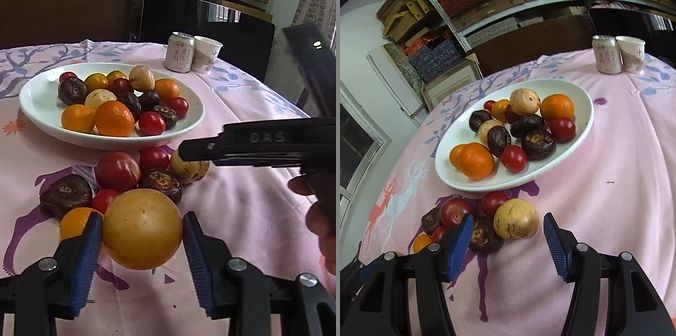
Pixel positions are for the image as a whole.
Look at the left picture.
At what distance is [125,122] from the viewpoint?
24.7 cm

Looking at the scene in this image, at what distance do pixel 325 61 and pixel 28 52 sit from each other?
60.5 cm

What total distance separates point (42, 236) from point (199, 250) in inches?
5.45

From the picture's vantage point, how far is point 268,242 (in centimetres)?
21.4

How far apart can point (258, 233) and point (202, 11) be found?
4.259 ft

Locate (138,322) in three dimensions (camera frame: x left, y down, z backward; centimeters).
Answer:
(1.7, 10.4, -13.8)

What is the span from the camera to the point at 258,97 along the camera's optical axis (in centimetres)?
49.0

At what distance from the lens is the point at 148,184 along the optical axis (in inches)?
8.54

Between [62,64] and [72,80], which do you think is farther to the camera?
[62,64]

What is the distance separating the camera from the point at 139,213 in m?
0.113

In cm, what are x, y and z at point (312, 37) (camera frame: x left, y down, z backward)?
(-10.6, -8.9, -13.2)

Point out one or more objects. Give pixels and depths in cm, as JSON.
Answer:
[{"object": "large yellow-orange fruit", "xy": [142, 228], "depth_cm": 10.9}, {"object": "tan fruit", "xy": [188, 171], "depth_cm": 23.4}, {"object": "white plate", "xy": [34, 95], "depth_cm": 28.9}]

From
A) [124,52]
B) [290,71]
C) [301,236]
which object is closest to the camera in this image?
[301,236]

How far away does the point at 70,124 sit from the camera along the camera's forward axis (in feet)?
0.799

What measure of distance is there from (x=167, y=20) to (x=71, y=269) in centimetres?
129.3

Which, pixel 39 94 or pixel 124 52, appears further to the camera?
pixel 124 52

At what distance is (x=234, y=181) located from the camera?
0.904ft

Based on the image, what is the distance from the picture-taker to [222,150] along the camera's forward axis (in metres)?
0.156
